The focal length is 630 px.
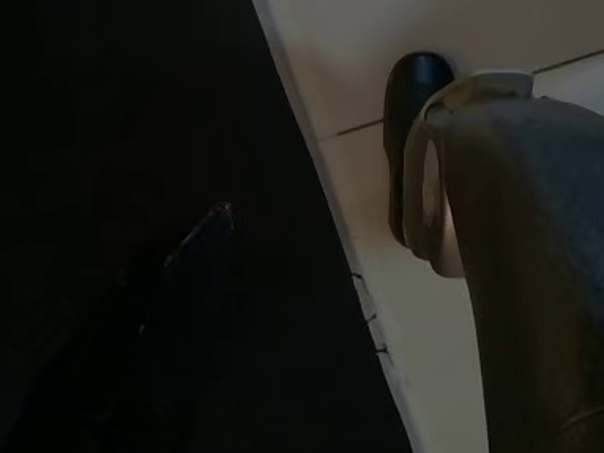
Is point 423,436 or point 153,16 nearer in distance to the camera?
point 153,16

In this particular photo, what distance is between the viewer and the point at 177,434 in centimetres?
8.7

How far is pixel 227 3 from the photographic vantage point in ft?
1.856

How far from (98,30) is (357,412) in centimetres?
45.7

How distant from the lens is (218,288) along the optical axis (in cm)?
10.7

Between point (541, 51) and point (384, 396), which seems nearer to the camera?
point (541, 51)

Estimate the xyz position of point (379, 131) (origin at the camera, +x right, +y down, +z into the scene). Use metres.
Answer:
(0.075, -0.091, 0.593)

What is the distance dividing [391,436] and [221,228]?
0.626 metres

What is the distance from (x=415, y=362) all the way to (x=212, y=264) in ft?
1.930

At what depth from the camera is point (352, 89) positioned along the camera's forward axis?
0.582 m

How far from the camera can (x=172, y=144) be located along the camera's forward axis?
2.010ft

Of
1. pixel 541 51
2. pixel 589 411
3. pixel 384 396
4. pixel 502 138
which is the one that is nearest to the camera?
pixel 589 411

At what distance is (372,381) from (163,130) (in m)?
0.329

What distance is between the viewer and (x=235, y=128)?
0.601 meters

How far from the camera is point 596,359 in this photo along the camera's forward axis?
0.111 m

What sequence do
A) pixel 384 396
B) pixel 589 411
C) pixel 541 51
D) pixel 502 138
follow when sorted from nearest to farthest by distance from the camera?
pixel 589 411 → pixel 502 138 → pixel 541 51 → pixel 384 396

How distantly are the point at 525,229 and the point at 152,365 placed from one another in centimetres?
10.1

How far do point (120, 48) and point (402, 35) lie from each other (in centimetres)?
26.1

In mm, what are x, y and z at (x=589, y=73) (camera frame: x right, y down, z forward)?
(268, -142, 550)

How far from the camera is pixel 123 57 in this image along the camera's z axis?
0.593 metres

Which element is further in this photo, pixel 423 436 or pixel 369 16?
pixel 423 436

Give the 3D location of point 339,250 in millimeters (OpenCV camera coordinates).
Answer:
(39, 22, 628)

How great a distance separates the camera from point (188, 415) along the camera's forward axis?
0.301ft
